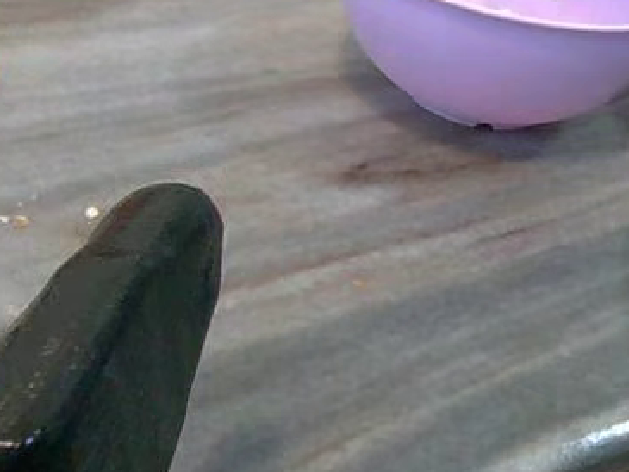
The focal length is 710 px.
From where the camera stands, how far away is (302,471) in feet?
0.52

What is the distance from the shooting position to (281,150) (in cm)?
24.8

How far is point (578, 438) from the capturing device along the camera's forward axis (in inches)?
6.53

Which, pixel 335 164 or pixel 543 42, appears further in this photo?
pixel 335 164

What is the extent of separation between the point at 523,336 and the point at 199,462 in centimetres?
9.0

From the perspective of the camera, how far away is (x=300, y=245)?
0.692ft

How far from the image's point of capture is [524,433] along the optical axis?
0.17 m

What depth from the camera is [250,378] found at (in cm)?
17.5

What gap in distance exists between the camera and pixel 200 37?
12.25 inches

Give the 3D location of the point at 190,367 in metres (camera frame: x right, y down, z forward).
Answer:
(-0.015, 0.017, 0.092)

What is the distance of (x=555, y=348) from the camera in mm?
187

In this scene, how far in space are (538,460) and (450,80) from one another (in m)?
0.14

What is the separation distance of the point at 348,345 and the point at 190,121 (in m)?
0.12

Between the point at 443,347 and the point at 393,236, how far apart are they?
0.146ft

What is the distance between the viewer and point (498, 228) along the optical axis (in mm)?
223

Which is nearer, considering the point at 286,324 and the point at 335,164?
the point at 286,324

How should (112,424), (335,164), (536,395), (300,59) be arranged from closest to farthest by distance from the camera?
(112,424) < (536,395) < (335,164) < (300,59)

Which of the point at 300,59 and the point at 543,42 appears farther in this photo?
the point at 300,59

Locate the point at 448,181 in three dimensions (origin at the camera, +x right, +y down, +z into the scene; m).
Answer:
(0.047, -0.019, 0.240)

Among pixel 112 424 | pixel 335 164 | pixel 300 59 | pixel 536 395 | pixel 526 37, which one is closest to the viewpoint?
pixel 112 424

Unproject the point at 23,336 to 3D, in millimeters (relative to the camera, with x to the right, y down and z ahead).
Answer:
(-26, 9, 67)

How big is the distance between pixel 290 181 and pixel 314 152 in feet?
0.07
